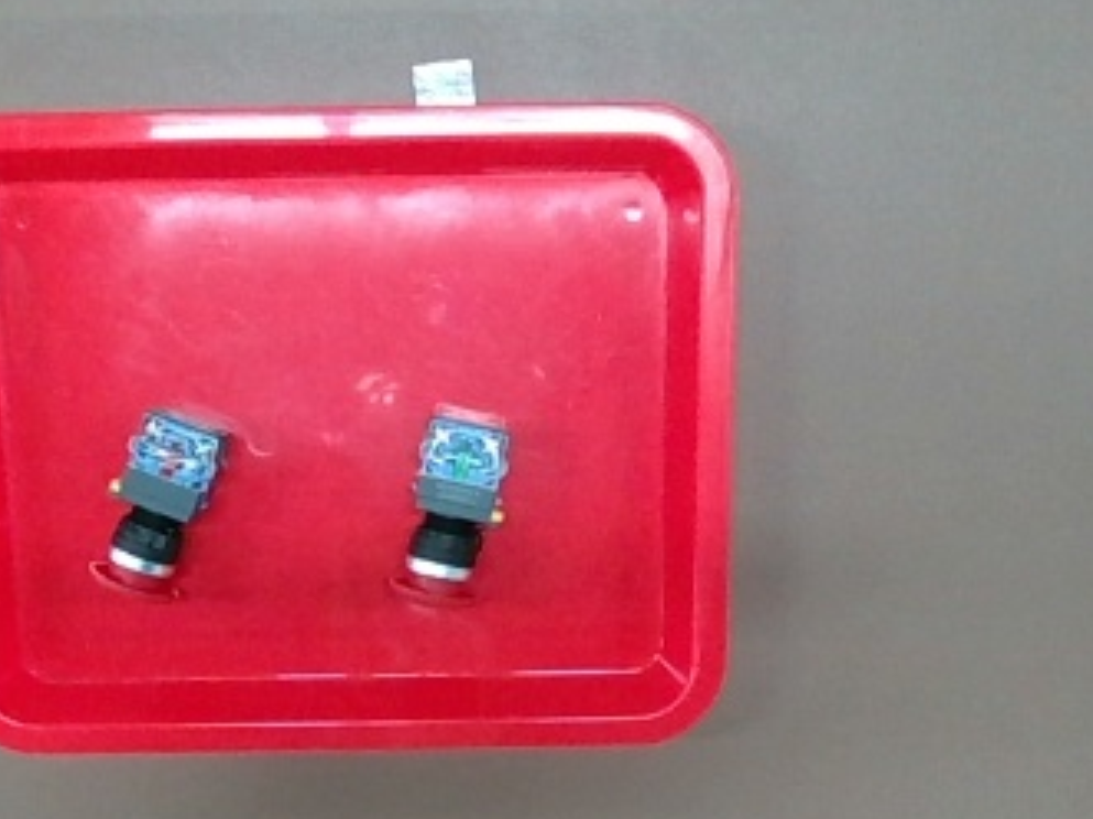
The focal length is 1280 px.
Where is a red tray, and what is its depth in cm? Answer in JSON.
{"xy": [312, 282], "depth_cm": 53.7}
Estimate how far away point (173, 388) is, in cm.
54.5
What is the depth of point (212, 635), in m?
0.57
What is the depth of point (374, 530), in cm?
55.8
